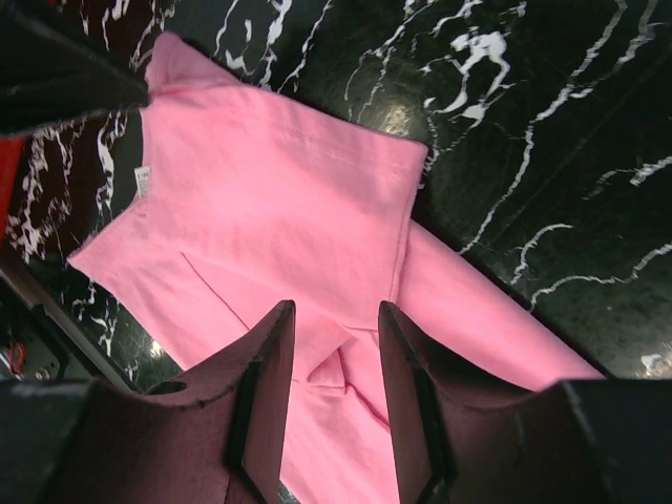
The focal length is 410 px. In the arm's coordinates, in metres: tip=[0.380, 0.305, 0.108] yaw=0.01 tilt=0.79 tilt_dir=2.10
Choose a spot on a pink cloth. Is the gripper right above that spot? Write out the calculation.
Pink cloth: at (276, 202)
Where the gripper would land: (403, 265)
Error right in the picture ≈ -0.079 m
Error up in the picture ≈ 0.031 m
Picture right, in the arm's axes = (cos(yaw), sin(yaw)) = (cos(0.01), sin(0.01)) = (1.000, 0.010)
Picture up, in the arm's axes = (-sin(yaw), cos(yaw)) = (-0.010, 1.000)
Move = error right × picture right + error up × picture up = -0.079 × (1.000, 0.010) + 0.031 × (-0.010, 1.000) = (-0.079, 0.030) m
New position = tip + move = (0.380, 0.305) + (-0.079, 0.030) = (0.301, 0.335) m
Length of the move = √((-0.079)² + 0.030²) = 0.085 m
Lined up (within 0.02 m)? 0.085 ≥ 0.02, so no
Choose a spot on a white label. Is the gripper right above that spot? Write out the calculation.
White label: at (141, 172)
Where the gripper would land: (403, 265)
Error right in the picture ≈ -0.214 m
Error up in the picture ≈ 0.048 m
Picture right, in the arm's axes = (cos(yaw), sin(yaw)) = (cos(0.01), sin(0.01)) = (1.000, 0.010)
Picture up, in the arm's axes = (-sin(yaw), cos(yaw)) = (-0.010, 1.000)
Move = error right × picture right + error up × picture up = -0.214 × (1.000, 0.010) + 0.048 × (-0.010, 1.000) = (-0.214, 0.046) m
New position = tip + move = (0.380, 0.305) + (-0.214, 0.046) = (0.166, 0.351) m
Length of the move = √((-0.214)² + 0.046²) = 0.219 m
Lined up (within 0.02 m)? 0.219 ≥ 0.02, so no
